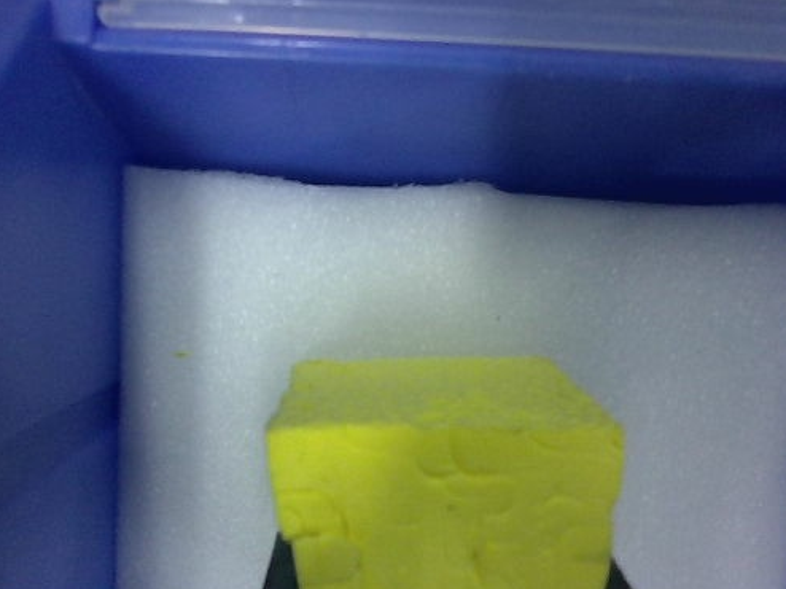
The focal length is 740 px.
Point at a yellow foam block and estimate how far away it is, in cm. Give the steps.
Location: (447, 486)
Edge pixels: (279, 521), (610, 521)
Apparent span = 610 − 279 = 331 px
True span ≈ 5.7 cm
Distance from the camera = focal length × true span ÷ apparent span = 740 × 5.7 ÷ 331 = 12.7 cm
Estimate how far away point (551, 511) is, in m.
0.13
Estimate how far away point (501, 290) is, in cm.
18.2
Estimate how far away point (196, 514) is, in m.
0.18
